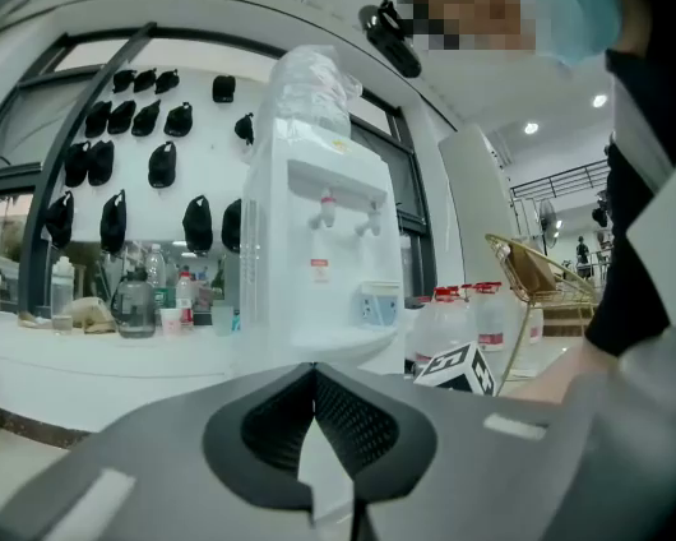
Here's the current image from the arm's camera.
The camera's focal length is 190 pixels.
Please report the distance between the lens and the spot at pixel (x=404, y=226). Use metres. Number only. 1.53
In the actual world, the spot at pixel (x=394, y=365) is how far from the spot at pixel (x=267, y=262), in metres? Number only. 0.33
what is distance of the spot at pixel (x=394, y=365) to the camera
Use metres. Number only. 0.38
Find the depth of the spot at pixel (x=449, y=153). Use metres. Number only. 1.48
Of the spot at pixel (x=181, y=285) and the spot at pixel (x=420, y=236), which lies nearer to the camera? spot at pixel (x=181, y=285)
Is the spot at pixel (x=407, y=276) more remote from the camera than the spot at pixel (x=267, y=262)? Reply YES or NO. YES
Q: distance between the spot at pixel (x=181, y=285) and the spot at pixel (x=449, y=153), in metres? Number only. 2.14
